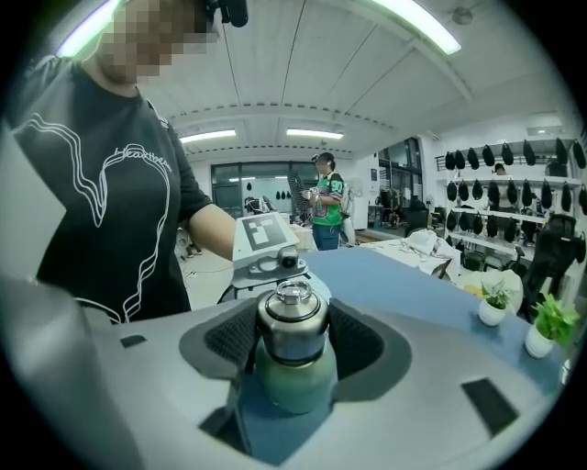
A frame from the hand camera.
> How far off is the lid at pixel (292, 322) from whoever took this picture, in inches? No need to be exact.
Approximately 3 inches.
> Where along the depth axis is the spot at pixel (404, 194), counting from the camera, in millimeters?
4508 millimeters from the camera.
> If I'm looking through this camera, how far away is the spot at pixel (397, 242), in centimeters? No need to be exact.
Its depth is about 112 centimeters.
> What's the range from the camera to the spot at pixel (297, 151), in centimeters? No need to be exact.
Estimated at 399 centimeters.
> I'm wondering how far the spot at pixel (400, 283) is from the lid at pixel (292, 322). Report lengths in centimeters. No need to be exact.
It's about 40 centimeters.
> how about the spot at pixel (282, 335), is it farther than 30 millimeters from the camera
Yes.
